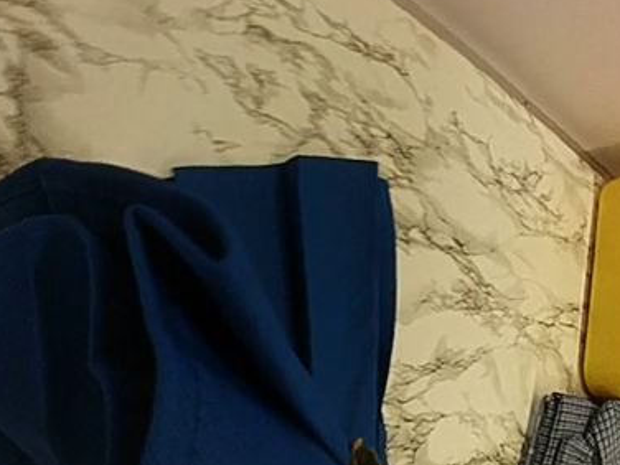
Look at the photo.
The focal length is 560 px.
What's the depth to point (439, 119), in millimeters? 494 millimeters
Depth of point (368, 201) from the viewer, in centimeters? 42.3 centimeters
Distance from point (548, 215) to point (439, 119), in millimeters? 184 millimeters
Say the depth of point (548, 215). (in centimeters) 57.3 centimeters
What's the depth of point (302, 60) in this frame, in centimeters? 41.8 centimeters
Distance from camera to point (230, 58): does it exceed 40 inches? no
